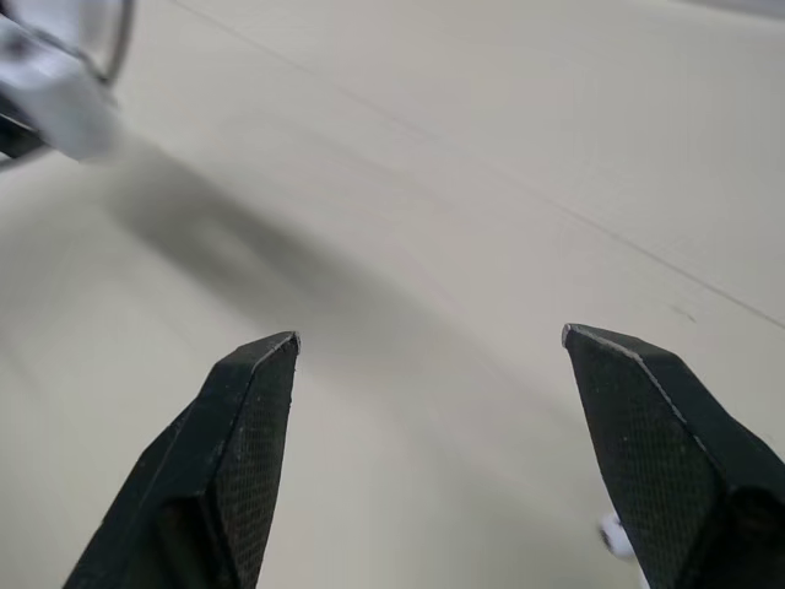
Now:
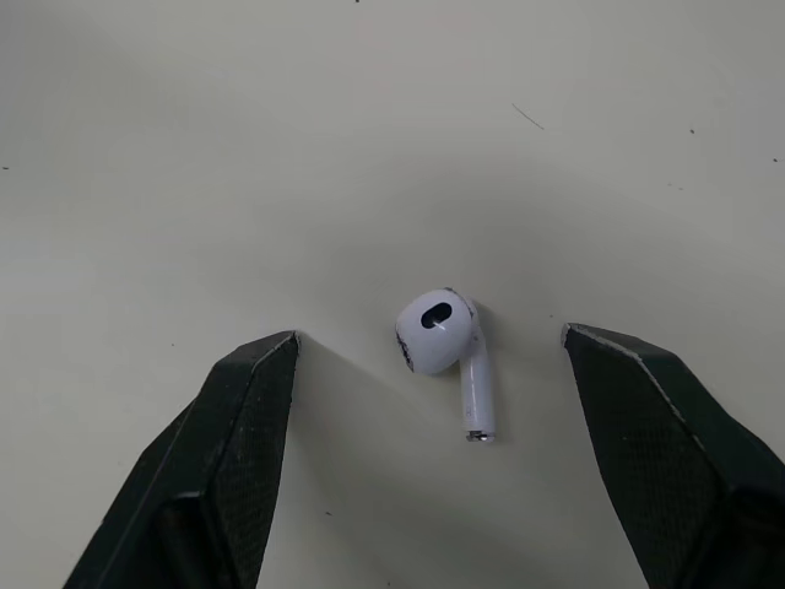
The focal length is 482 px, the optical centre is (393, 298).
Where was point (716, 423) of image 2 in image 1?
on the gripper
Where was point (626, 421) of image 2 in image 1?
on the gripper
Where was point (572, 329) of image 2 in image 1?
on the gripper
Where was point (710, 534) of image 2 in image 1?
on the gripper
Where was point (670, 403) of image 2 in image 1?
on the gripper
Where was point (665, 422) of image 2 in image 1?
on the gripper
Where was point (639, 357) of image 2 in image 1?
on the gripper
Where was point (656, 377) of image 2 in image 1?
on the gripper
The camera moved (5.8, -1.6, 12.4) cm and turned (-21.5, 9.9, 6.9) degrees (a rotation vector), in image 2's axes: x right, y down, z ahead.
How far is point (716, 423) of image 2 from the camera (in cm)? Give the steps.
In image 1: it moves with the camera, so can't triangulate
Depth by eye ≈ 6.3 cm
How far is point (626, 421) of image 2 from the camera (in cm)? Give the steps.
In image 1: it moves with the camera, so can't triangulate
Depth by eye ≈ 7.7 cm
